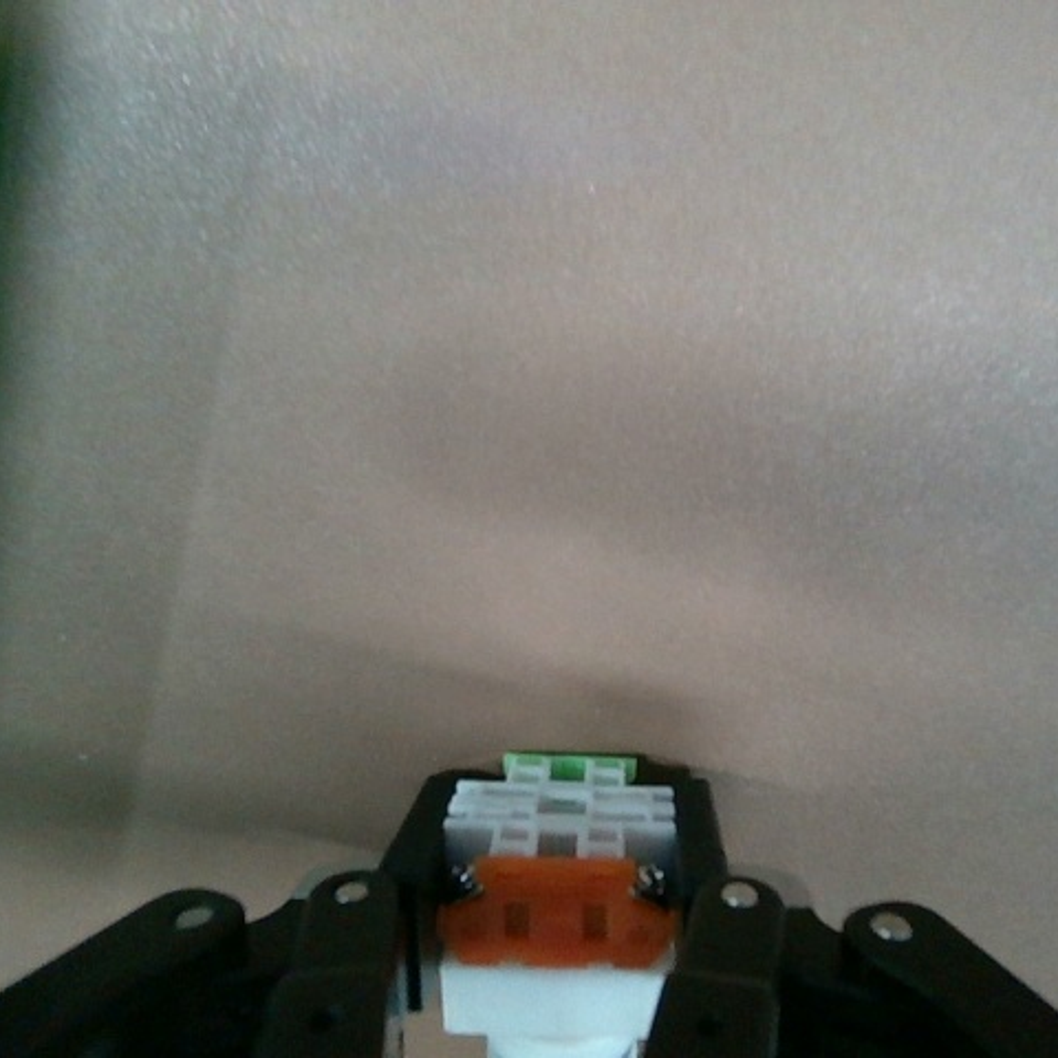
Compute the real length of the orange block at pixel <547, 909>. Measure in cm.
about 3.5 centimetres

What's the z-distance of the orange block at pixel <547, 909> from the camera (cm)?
about 12.5 centimetres

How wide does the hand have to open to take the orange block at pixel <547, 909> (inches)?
about 0.6 inches

